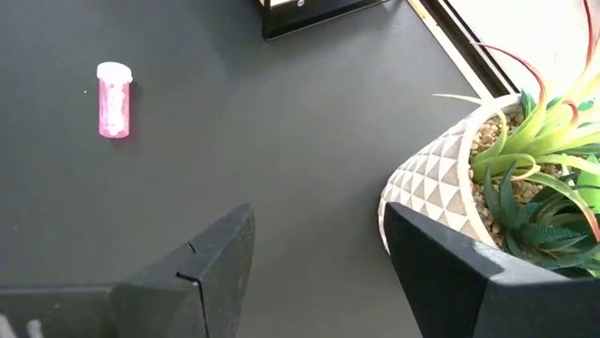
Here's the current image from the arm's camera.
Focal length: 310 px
<question>Is the plant pot at <429, 187> sitting left or right of the fingertips?</question>
<answer>Right.</answer>
<question>What's the depth to the pink bottle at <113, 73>? Round it.</question>
<answer>27 centimetres.</answer>
<question>Side offset from my fingertips to the pink bottle? Round it.</question>
<answer>17 centimetres left.</answer>
<question>wrist cam says up or down from the gripper axis for the pink bottle?</question>
<answer>Up.</answer>
<question>How far forward along the tool axis does the plant pot at <429, 187> sit relative to the gripper's fingertips? Round it.</question>
<answer>8 centimetres.</answer>
